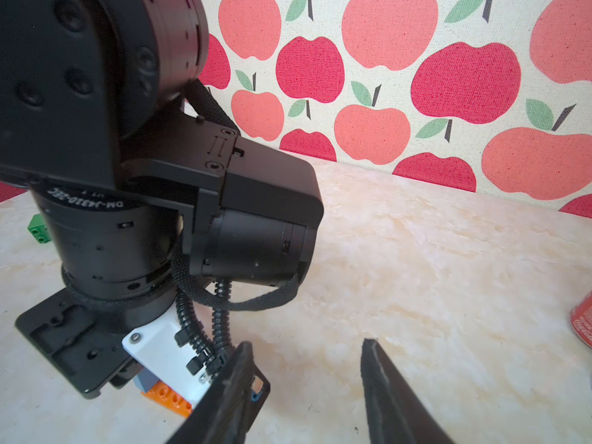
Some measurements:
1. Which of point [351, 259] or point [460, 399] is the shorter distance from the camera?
point [460, 399]
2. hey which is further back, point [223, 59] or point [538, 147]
point [223, 59]
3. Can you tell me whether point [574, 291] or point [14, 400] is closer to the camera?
point [14, 400]
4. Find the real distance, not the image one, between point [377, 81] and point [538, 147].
34.7 centimeters
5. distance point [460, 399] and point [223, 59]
79.2 centimeters
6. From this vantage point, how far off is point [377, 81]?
53.3 centimeters
